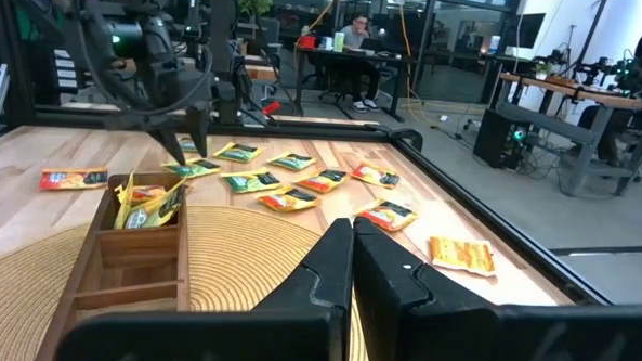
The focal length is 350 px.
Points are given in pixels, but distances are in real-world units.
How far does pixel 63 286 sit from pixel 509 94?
3.972m

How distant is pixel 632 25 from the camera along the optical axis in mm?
3200

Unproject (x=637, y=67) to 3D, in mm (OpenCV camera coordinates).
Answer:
(2462, -876, 2680)

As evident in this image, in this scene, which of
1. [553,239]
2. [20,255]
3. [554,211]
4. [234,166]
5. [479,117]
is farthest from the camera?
[479,117]

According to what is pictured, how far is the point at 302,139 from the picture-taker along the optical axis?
760mm

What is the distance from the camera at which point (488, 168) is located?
10.621 feet

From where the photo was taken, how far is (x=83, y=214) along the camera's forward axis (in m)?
0.405

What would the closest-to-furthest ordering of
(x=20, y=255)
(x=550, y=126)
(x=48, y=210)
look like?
(x=20, y=255)
(x=48, y=210)
(x=550, y=126)

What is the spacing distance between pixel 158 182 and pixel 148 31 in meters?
0.210

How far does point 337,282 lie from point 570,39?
433.0 cm

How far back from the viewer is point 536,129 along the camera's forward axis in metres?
3.204

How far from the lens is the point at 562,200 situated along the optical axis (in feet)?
8.988

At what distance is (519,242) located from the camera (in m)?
0.439

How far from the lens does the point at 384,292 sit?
0.072 m

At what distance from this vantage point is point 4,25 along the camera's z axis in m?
0.572

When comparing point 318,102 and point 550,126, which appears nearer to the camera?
point 550,126

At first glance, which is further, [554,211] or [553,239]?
[554,211]

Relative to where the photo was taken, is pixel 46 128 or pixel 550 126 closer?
pixel 46 128

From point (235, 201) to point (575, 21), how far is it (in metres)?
4.192

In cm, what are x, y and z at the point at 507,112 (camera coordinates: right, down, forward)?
(177.2, -64.8, 330.0)

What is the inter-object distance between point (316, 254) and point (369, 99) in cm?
441.7

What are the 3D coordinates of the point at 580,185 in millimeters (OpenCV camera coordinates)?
(2336, 49, 3097)

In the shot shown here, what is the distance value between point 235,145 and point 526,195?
2.745 meters
